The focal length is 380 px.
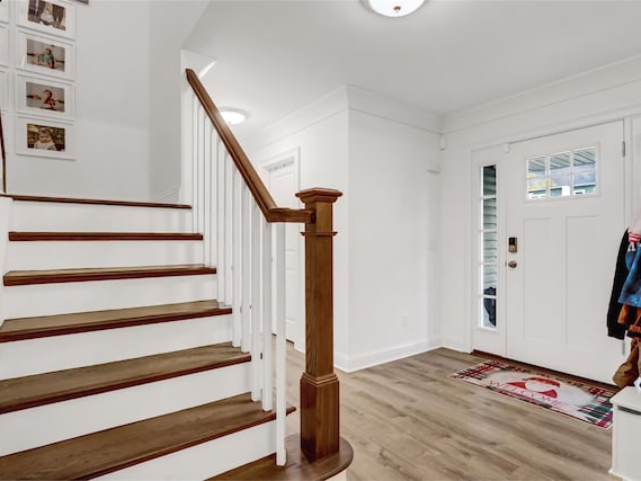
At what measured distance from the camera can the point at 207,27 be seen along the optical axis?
240cm

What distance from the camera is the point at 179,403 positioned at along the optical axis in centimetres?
154

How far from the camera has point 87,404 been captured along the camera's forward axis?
135cm

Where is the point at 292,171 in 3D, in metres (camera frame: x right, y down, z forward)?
(-0.30, -0.74, 4.11)

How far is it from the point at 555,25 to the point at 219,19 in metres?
2.05

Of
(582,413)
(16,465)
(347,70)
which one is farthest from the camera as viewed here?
(347,70)

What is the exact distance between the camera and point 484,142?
3.54m

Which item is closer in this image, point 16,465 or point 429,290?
point 16,465

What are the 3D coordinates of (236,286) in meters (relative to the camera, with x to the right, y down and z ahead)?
(-0.39, 0.21, 1.77)

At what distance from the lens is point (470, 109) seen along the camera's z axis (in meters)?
3.65

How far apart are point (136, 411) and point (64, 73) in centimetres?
304

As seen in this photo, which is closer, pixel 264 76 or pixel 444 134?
pixel 264 76

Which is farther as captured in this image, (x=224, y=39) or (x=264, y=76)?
(x=264, y=76)

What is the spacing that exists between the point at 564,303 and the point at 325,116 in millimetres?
2593

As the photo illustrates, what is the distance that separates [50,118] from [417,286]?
11.5 ft

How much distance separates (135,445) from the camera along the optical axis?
1.30 metres

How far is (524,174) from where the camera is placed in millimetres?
3290

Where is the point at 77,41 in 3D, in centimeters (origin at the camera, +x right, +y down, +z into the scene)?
(-203, -167, 328)

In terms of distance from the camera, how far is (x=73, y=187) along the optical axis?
3279mm

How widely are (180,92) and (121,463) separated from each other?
225 centimetres

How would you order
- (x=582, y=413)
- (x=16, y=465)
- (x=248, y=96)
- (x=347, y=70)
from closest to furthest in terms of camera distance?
(x=16, y=465) → (x=582, y=413) → (x=347, y=70) → (x=248, y=96)

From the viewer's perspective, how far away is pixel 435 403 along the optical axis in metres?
2.51

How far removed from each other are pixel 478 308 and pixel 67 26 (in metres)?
4.37
